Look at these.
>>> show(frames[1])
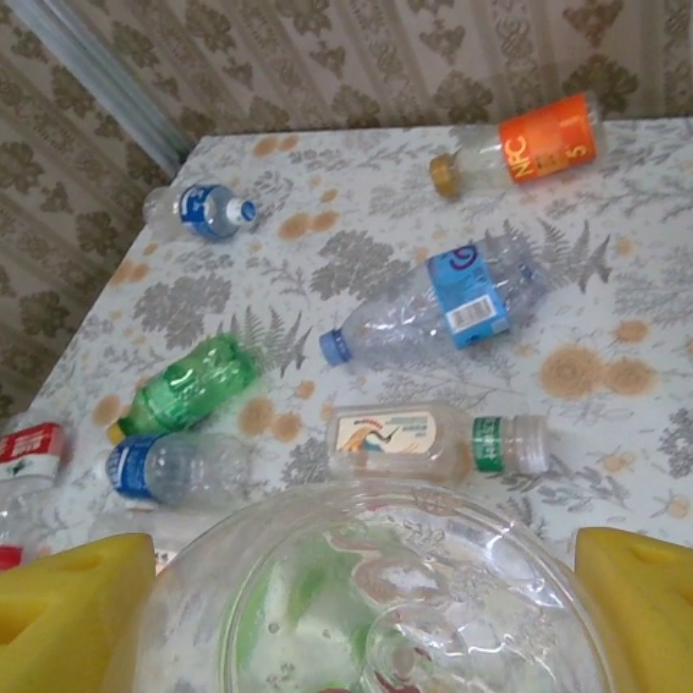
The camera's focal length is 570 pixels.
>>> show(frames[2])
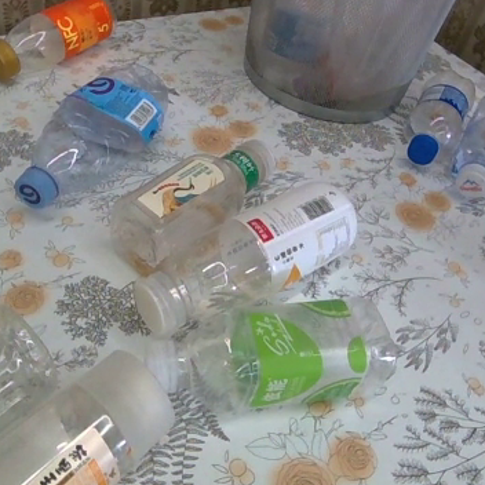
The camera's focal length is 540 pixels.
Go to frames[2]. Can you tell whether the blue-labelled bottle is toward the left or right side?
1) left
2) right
1
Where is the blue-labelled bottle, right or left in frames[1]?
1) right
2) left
1
